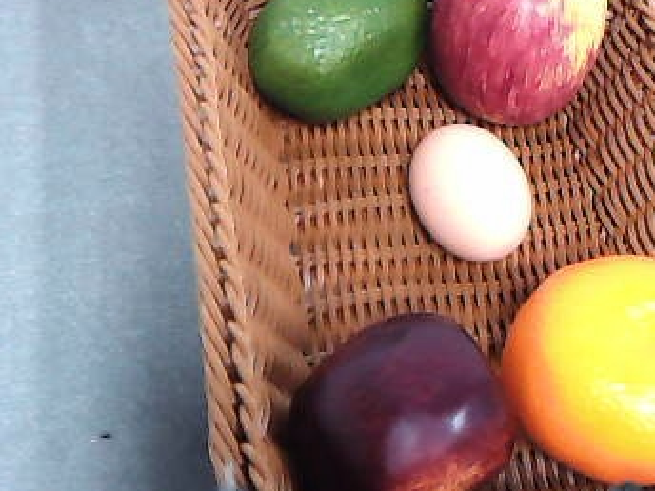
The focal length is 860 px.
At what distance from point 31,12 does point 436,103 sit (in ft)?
0.615

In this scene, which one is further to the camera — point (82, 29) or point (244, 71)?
point (82, 29)

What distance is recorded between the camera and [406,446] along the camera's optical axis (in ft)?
0.781

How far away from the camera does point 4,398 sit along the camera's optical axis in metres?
0.315

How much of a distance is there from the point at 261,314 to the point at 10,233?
12.9 centimetres

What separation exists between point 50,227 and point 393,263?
0.439 feet

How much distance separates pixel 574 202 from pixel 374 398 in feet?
0.526

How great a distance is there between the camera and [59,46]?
0.409 metres

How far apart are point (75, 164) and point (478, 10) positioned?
0.174m

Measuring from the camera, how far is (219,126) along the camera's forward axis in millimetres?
303

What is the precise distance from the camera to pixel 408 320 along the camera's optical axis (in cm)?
26.4

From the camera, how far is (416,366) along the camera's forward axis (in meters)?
0.246

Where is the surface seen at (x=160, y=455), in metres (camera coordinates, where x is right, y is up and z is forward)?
(-0.057, -0.073, 0.305)

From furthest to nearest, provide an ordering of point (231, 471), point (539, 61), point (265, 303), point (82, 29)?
point (82, 29), point (539, 61), point (265, 303), point (231, 471)

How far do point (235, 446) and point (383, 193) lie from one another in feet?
0.487

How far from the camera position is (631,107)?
349 mm

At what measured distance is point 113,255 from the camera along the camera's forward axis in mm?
349

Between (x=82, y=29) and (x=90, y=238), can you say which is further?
(x=82, y=29)

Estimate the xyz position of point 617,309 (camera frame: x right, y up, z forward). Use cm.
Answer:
(9.0, -2.0, 26.1)

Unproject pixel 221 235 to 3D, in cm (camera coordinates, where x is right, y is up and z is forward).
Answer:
(-3.3, 0.3, 27.7)

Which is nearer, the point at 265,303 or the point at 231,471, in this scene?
the point at 231,471

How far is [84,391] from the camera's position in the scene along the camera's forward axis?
0.317m

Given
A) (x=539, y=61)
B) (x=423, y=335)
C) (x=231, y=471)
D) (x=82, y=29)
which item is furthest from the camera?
(x=82, y=29)
